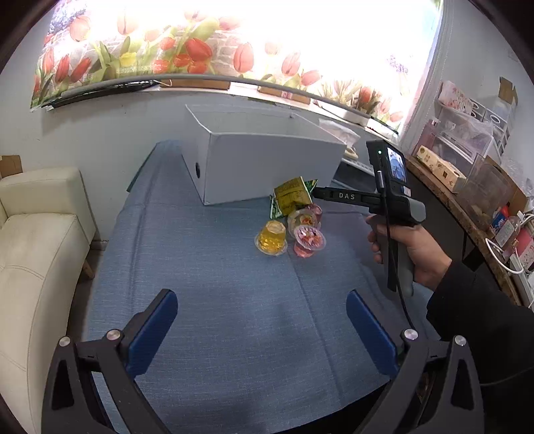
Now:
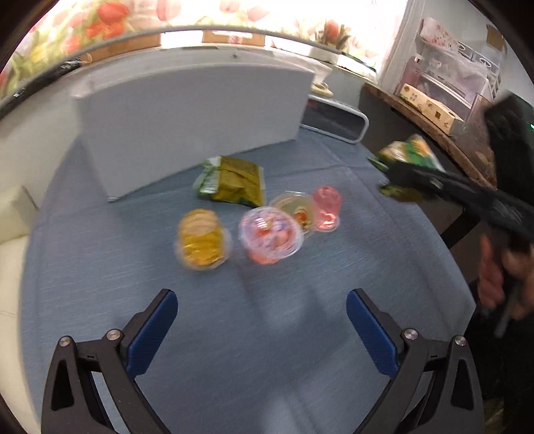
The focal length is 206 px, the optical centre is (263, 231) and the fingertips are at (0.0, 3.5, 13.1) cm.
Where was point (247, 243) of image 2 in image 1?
[299, 242]
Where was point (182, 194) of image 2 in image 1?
[255, 212]
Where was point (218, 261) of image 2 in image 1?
[280, 252]
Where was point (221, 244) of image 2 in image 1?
[283, 242]
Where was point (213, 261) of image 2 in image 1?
[277, 251]
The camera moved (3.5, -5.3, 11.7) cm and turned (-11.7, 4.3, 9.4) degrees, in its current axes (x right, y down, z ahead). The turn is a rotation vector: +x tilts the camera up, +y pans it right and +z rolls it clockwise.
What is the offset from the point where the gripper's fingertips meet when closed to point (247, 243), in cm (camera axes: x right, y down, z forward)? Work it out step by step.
In image 1: (299, 242)
Lens distortion: small
Corrected for the turn = (299, 242) rotated by (11.7, -4.3, -9.4) degrees = (281, 195)
Disparity in y = 195 - 243 = -48 px
Pixels from centre = 195 - 231 = -36 px
Depth = (focal length * move down - pixels from centre * move ahead) / disparity = (206 * (-5.3) - (-36) * 11.7) / (-48) = (-1091.8 - (-421.2)) / (-48) = -670.6 / (-48) = 14.0 cm
Right of the camera = (x - centre x) * depth / focal length = (247 - 263) * 14.0 / 206 = -1.1 cm
Down from the camera = (y - centre y) * depth / focal length = (243 - 231) * 14.0 / 206 = 0.8 cm
From the fingertips = (right, down, depth) - fingertips = (-1.1, 0.8, 14.0) - (0.0, 3.5, 13.1) = (-1.1, -2.7, 0.9) cm
Is that point where the fingertips would close? no
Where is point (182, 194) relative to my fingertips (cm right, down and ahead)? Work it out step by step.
In image 1: (255, 212)
Lens distortion: too large to triangulate
Depth ~ 19.5 cm
Right of the camera ~ -8.3 cm
Down from the camera ~ -3.8 cm
From the fingertips = (right, down, depth) - fingertips = (-8.3, -3.8, 19.5) - (0.0, 3.5, 13.1) = (-8.3, -7.3, 6.4) cm
Is that point where the fingertips would close? no
